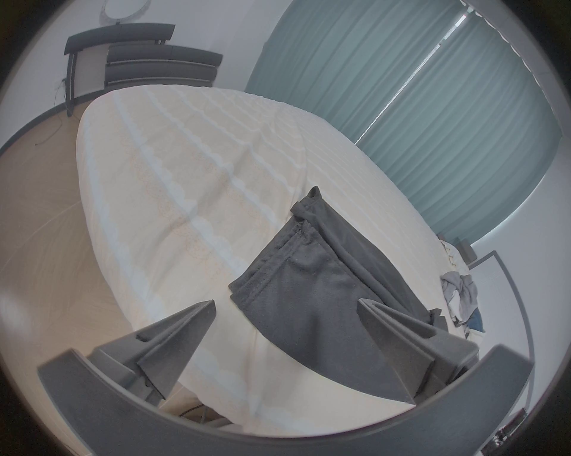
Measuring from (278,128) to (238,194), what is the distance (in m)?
0.32

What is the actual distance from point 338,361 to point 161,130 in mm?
374

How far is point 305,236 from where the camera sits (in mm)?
190

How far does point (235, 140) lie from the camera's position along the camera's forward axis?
251 millimetres

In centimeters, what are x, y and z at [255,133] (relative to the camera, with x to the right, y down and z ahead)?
(-6.4, -20.3, 29.5)

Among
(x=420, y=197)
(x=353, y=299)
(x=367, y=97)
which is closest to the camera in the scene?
(x=353, y=299)

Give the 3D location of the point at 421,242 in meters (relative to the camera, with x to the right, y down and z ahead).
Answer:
(0.572, 0.061, 0.514)

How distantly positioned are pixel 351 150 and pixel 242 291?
2.920 feet

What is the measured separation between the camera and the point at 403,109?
0.95 meters

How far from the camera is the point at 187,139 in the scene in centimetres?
19.1

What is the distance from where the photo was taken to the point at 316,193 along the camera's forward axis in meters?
0.24

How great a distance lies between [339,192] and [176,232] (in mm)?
317

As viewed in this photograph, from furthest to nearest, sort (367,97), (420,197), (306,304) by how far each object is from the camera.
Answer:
(420,197) → (367,97) → (306,304)

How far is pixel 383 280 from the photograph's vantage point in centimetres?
20.3

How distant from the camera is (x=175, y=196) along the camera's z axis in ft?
0.46

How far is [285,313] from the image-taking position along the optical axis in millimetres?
124

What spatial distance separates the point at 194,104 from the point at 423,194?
184.3 centimetres

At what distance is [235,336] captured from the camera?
0.10 metres

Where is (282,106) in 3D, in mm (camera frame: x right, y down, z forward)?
(-11, -573, 609)

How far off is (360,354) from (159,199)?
26.3 centimetres

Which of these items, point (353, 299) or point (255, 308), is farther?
point (353, 299)

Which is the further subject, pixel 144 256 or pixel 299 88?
pixel 299 88
